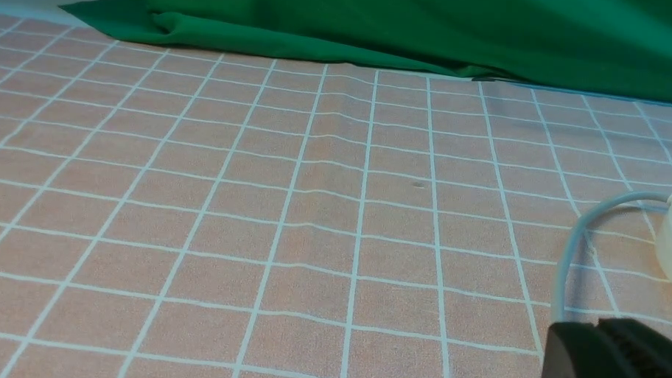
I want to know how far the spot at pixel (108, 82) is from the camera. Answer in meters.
0.537 m
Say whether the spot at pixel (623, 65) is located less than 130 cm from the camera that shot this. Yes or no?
Yes
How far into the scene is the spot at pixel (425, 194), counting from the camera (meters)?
0.447 m
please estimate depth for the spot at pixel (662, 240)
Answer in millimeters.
402 mm
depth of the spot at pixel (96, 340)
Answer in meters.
0.308 m
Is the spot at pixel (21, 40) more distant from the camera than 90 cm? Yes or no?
No
